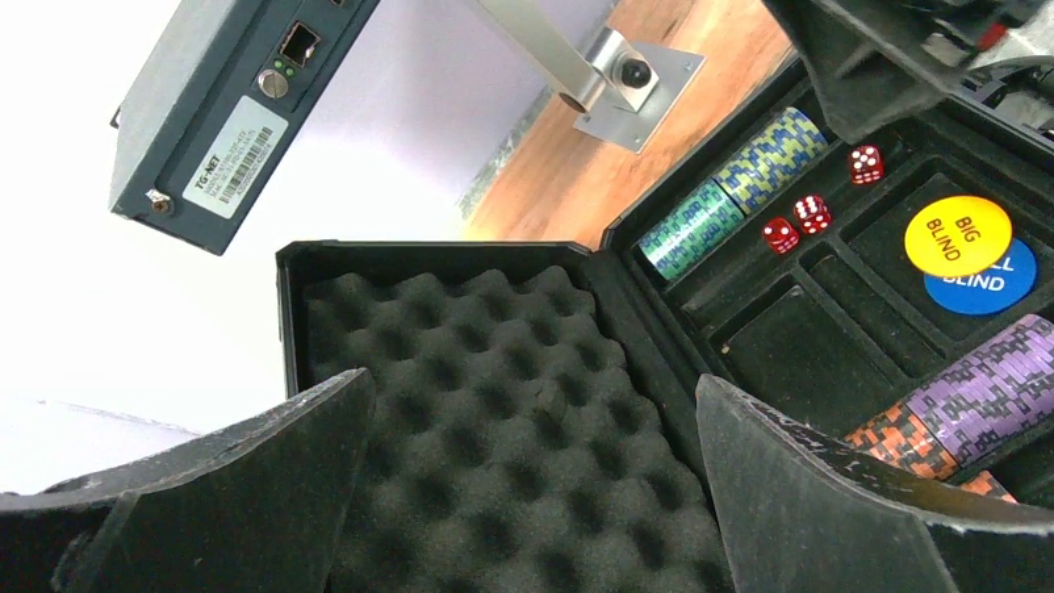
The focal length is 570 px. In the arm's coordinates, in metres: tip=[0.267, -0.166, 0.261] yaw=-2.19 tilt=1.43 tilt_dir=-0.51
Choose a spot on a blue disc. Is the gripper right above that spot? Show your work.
Blue disc: at (981, 295)
Going straight down, the gripper lands at: (799, 517)
Error right in the image ≈ 0.116 m
Error up in the image ≈ 0.100 m
Image right, in the arm's axes = (cos(yaw), sin(yaw)) = (cos(-2.19), sin(-2.19)) = (-0.580, -0.814)
Image up, in the arm's axes = (-sin(yaw), cos(yaw)) = (0.814, -0.580)
Move = error right · image right + error up · image up = 0.116 · (-0.580, -0.814) + 0.100 · (0.814, -0.580) = (0.014, -0.152) m
Target = tip + move = (0.267, -0.166) + (0.014, -0.152) = (0.281, -0.318) m
Length of the move = √(0.014² + (-0.152)²) = 0.153 m
Lined up (within 0.02 m)? 0.153 ≥ 0.02, so no
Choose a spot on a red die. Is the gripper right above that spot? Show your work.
Red die: at (865, 161)
Going straight down, the gripper lands at: (799, 517)
Error right in the image ≈ 0.086 m
Error up in the image ≈ 0.201 m
Image right, in the arm's axes = (cos(yaw), sin(yaw)) = (cos(-2.19), sin(-2.19)) = (-0.580, -0.814)
Image up, in the arm's axes = (-sin(yaw), cos(yaw)) = (0.814, -0.580)
Move = error right · image right + error up · image up = 0.086 · (-0.580, -0.814) + 0.201 · (0.814, -0.580) = (0.114, -0.187) m
Target = tip + move = (0.267, -0.166) + (0.114, -0.187) = (0.381, -0.353) m
Length of the move = √(0.114² + (-0.187)²) = 0.219 m
Lined up (within 0.02 m)? 0.219 ≥ 0.02, so no
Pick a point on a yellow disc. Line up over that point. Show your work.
Yellow disc: at (961, 230)
Going straight down, the gripper lands at: (799, 517)
Error right in the image ≈ 0.118 m
Error up in the image ≈ 0.137 m
Image right, in the arm's axes = (cos(yaw), sin(yaw)) = (cos(-2.19), sin(-2.19)) = (-0.580, -0.814)
Image up, in the arm's axes = (-sin(yaw), cos(yaw)) = (0.814, -0.580)
Move = error right · image right + error up · image up = 0.118 · (-0.580, -0.814) + 0.137 · (0.814, -0.580) = (0.043, -0.176) m
Target = tip + move = (0.267, -0.166) + (0.043, -0.176) = (0.310, -0.342) m
Length of the move = √(0.043² + (-0.176)²) = 0.181 m
Lined up before the move (within 0.02 m)? 0.181 ≥ 0.02, so no
